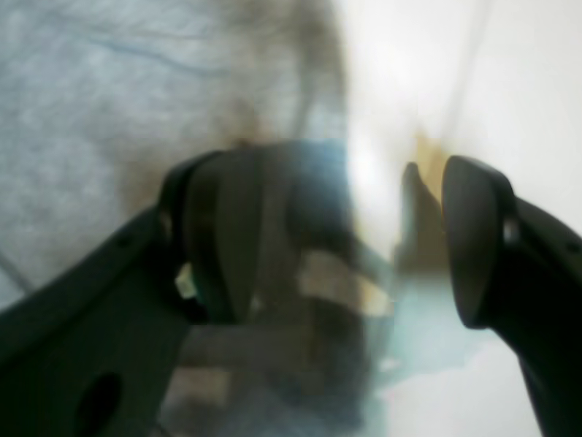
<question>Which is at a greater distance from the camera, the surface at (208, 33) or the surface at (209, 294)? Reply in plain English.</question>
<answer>That's the surface at (208, 33).</answer>
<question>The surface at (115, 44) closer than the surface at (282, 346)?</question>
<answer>yes</answer>
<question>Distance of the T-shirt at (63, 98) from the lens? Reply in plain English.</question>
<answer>Approximately 15.0 centimeters.</answer>
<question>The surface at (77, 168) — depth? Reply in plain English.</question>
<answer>Approximately 15.5 centimeters.</answer>
